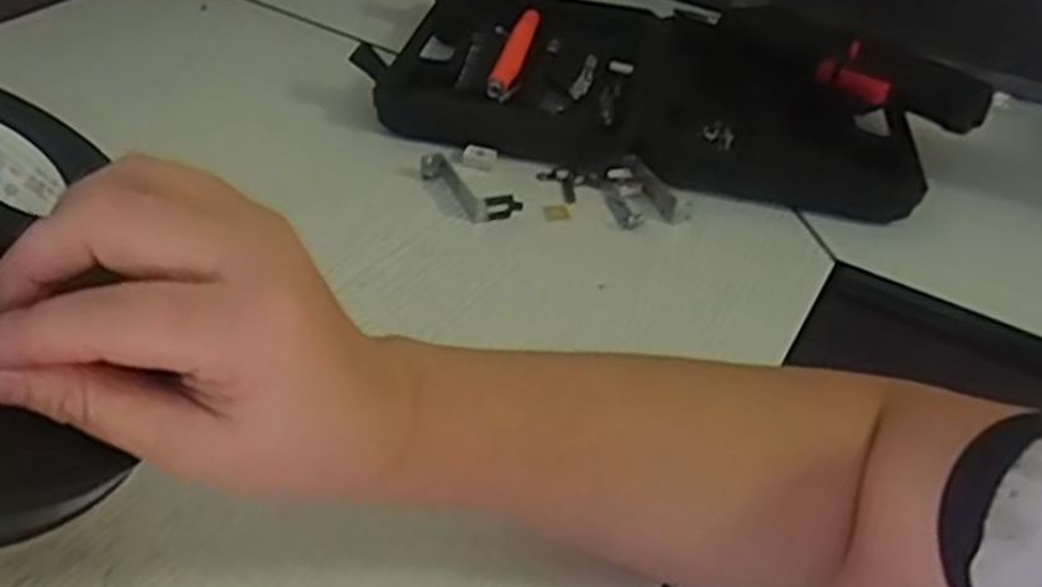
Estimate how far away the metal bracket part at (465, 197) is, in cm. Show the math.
Edges: (419, 161), (512, 217)
Real size: about 6.2 cm
Apparent size = sqrt((512 - 419)^2 + (217 - 161)^2) = 109 px
Focal length: about 940 px
Depth = focal length * real size / apparent size = 940 * 6.2 / 109 = 53.5 cm
